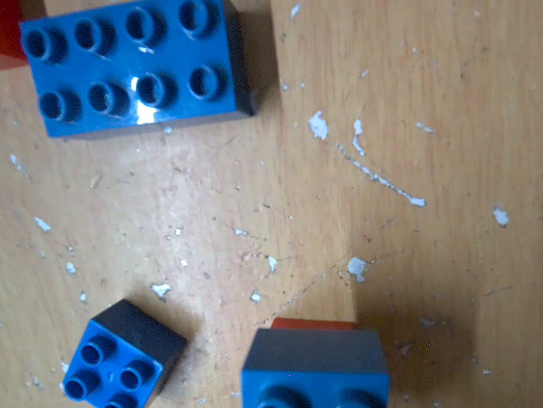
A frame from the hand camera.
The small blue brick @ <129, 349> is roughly 3.2 centimeters across.
